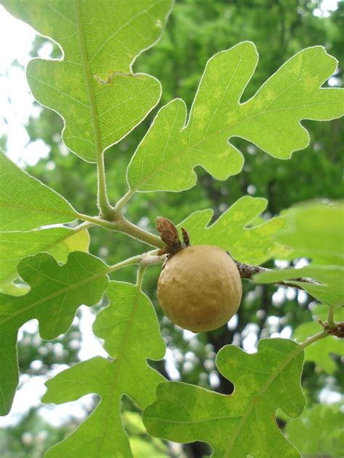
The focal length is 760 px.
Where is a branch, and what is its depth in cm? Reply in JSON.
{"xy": [258, 269], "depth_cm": 21.4}
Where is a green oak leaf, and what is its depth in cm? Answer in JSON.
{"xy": [112, 374], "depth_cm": 23.4}
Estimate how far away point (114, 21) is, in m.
0.188
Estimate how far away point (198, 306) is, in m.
0.195
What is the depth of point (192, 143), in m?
0.217
